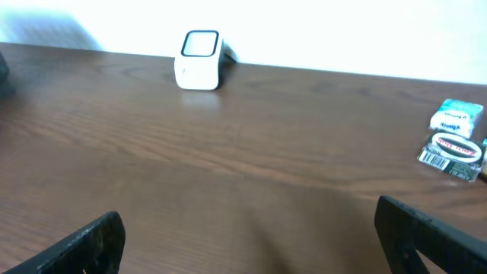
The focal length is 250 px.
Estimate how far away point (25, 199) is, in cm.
31.2
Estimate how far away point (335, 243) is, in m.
0.262
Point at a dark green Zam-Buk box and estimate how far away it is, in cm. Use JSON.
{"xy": [452, 153], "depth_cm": 32.9}
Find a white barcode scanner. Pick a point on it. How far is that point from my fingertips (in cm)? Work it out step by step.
Where the fingertips would meet: pixel (240, 226), depth ≈ 9.5 cm
White barcode scanner: pixel (198, 60), depth ≈ 46.8 cm
Forward = object depth − fingertip depth = 46.8 − 9.5 = 37.3 cm
Right of the fingertips ≈ -8.0 cm
Down from the fingertips ≈ -17.8 cm
Distance = √(forward² + right² + down²) = √(37.3² + (-8.0)² + (-17.8)²) = 42.1 cm
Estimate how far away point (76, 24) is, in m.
0.662
